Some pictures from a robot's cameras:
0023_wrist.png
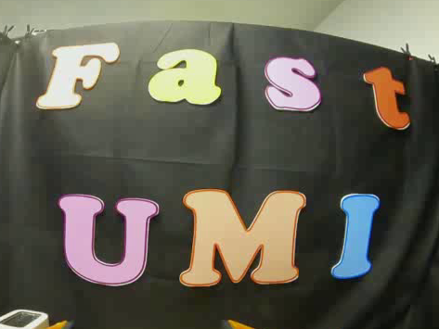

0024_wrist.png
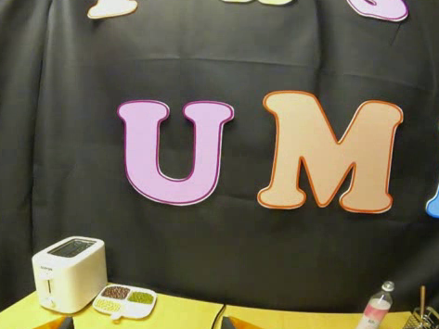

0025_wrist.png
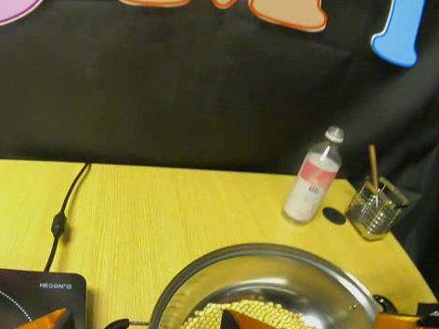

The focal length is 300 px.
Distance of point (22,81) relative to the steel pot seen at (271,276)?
Approx. 497 mm

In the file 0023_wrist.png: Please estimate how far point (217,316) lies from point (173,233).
Approx. 307 mm

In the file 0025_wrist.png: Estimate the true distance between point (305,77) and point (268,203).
Approx. 267 mm

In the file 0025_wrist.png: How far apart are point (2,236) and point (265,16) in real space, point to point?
Approx. 542 mm

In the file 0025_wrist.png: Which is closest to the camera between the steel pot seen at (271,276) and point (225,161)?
The steel pot seen at (271,276)

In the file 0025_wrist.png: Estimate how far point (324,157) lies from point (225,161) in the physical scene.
Approx. 217 mm

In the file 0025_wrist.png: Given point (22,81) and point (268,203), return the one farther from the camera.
Point (268,203)

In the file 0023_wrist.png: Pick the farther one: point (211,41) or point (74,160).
Point (211,41)

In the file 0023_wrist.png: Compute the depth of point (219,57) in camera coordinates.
Approx. 939 mm

